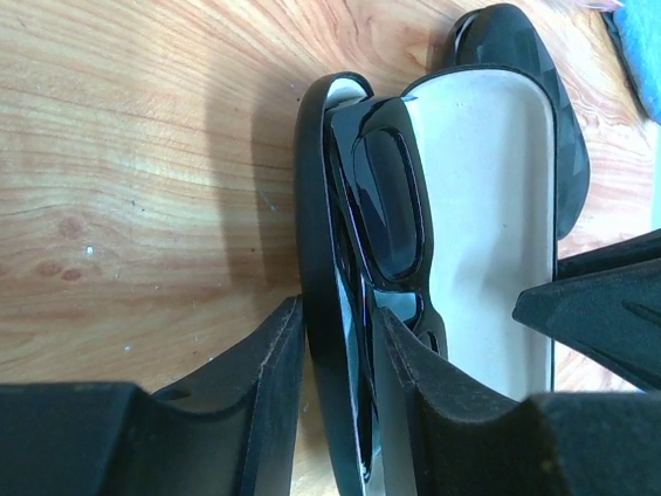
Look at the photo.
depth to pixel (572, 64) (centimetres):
35.0
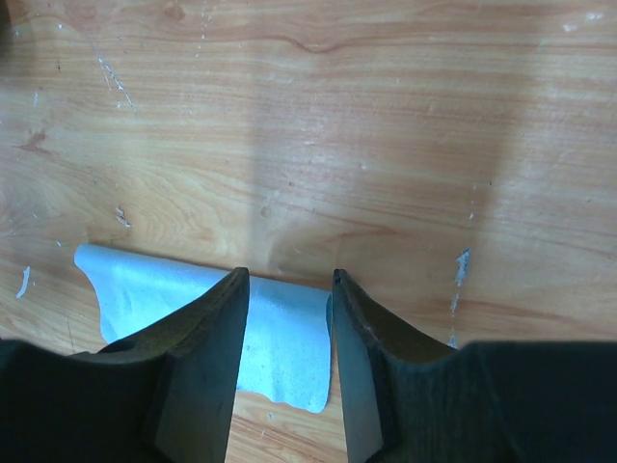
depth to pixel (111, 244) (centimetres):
19.8
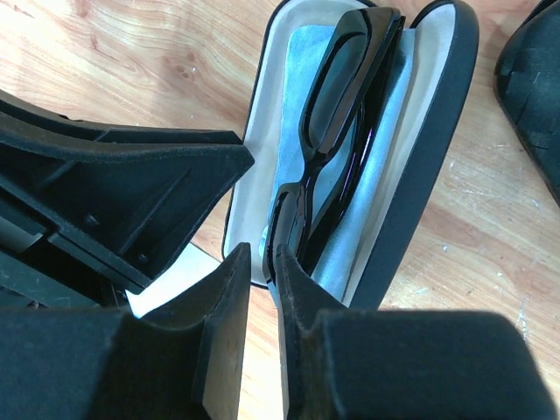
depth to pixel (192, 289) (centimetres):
9.3
